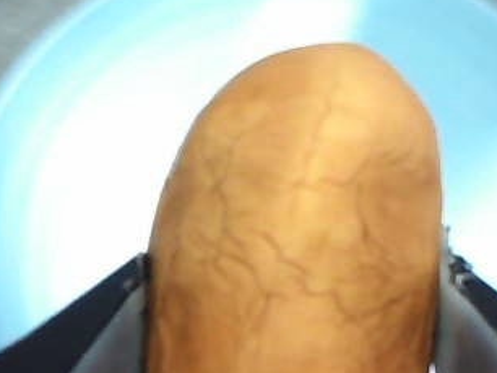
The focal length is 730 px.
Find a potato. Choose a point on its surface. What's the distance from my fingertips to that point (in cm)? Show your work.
Where the fingertips would meet: pixel (291, 271), depth ≈ 13.4 cm
Potato: pixel (296, 242), depth ≈ 10.4 cm
Forward = object depth − fingertip depth = 10.4 − 13.4 = -3.0 cm
Right of the fingertips ≈ 0.1 cm
Down from the fingertips ≈ -1.0 cm
Total distance = √(forward² + right² + down²) = √((-3.0)² + 0.1² + (-1.0)²) = 3.2 cm
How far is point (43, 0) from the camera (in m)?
0.237
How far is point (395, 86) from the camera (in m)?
0.123
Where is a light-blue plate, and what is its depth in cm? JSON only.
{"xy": [72, 148], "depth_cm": 22.7}
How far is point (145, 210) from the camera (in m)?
0.233
